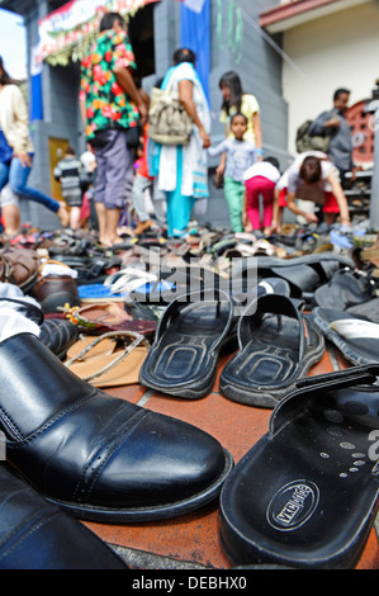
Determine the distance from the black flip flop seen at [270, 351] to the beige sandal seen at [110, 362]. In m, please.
Best guess: 0.226 m.
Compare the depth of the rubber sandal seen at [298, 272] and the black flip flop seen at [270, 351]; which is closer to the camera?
Going with the black flip flop.
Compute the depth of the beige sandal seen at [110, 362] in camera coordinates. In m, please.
0.751 m.
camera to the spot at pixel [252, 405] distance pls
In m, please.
0.658 m or so.
